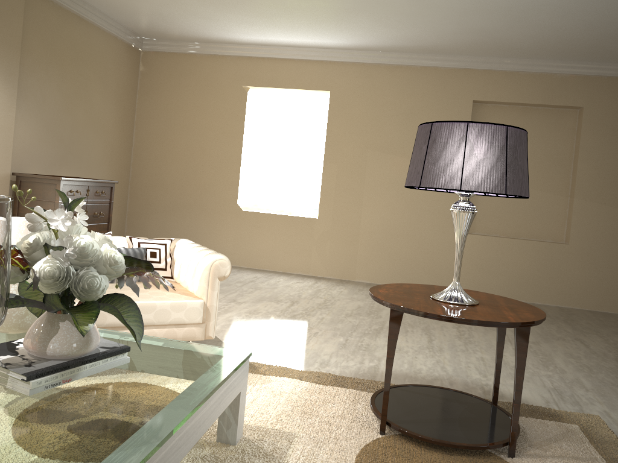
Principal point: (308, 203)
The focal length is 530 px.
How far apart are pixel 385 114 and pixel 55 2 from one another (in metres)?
3.18

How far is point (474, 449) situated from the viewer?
185cm

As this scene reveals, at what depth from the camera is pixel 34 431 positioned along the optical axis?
21.2 feet

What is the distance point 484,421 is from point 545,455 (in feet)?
0.78

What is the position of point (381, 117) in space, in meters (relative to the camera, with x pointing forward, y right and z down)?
(5.48, 0.74, -0.88)

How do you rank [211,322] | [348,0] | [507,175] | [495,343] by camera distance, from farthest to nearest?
[348,0], [495,343], [211,322], [507,175]

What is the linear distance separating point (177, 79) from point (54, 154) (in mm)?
1703

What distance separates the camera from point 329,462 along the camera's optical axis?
173 cm

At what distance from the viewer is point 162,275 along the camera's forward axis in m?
2.75

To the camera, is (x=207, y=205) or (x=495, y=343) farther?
(x=207, y=205)

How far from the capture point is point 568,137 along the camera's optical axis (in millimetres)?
5304

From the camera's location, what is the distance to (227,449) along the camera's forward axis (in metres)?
1.75

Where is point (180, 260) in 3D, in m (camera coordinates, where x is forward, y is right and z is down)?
(2.75, -0.66, 0.30)

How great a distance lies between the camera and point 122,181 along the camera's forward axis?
5.83m

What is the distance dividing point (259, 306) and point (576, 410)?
7.20ft

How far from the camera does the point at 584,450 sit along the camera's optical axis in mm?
2010

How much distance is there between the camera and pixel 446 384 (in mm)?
2625

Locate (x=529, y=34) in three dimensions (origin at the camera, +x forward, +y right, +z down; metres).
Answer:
(4.48, 1.85, -1.41)

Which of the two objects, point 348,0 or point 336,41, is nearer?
point 348,0

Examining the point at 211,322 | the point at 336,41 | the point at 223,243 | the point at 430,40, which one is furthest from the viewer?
the point at 223,243

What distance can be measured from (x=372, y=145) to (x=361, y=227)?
2.80ft

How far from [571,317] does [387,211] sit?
1.93 metres

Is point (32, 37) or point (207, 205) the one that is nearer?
point (32, 37)
